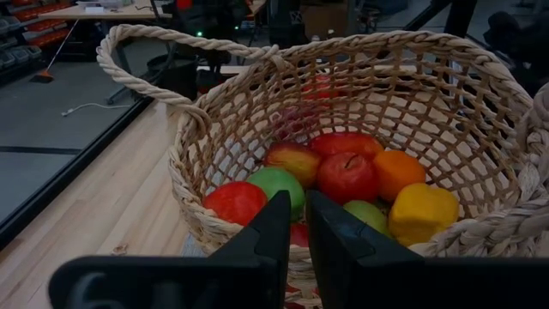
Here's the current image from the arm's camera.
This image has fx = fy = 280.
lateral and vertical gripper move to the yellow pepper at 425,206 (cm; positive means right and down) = +14.9, +9.4
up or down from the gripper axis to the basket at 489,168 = down
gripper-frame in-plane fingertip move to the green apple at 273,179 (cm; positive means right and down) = -1.5, +8.1
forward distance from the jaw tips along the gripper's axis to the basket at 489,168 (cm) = 14.7
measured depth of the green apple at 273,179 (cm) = 32.8
